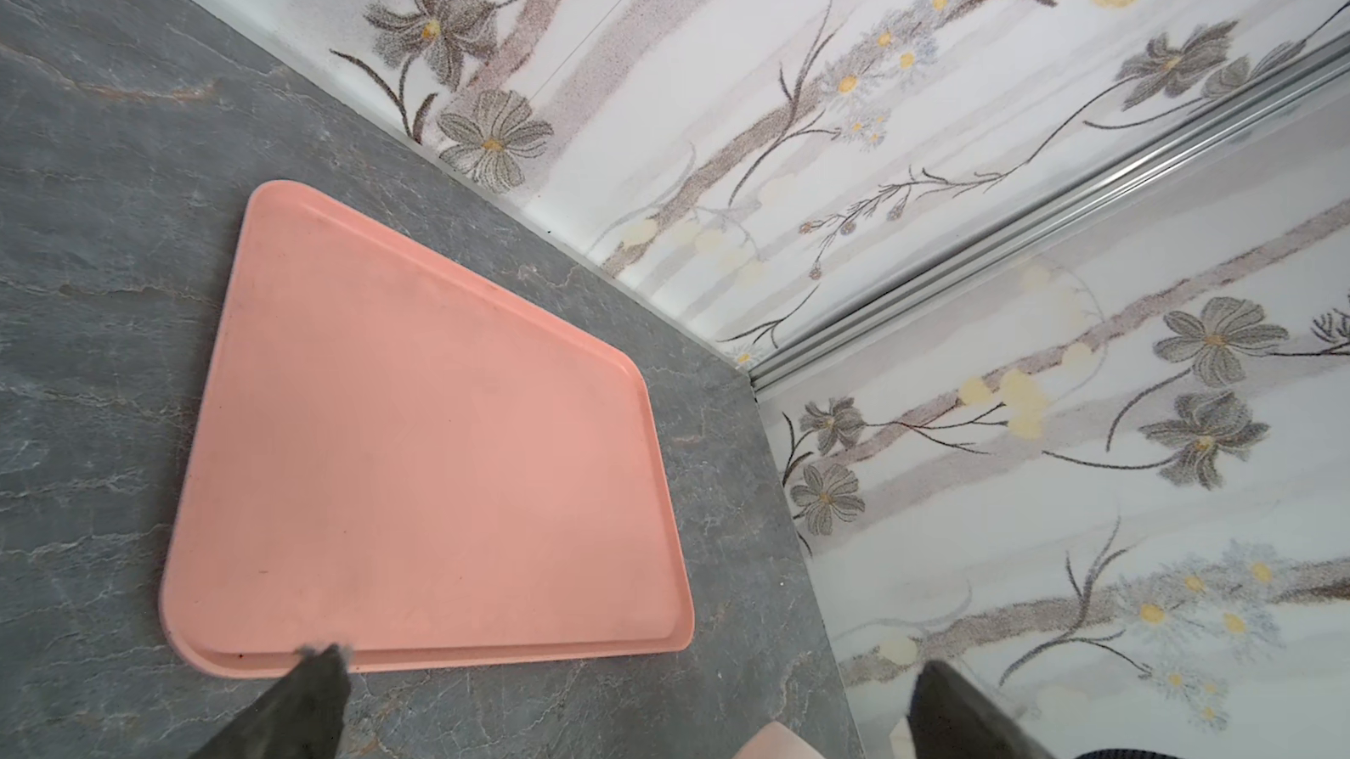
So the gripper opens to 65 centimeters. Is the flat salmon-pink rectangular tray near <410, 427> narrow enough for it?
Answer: yes
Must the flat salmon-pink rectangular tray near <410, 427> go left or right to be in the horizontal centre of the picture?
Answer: right
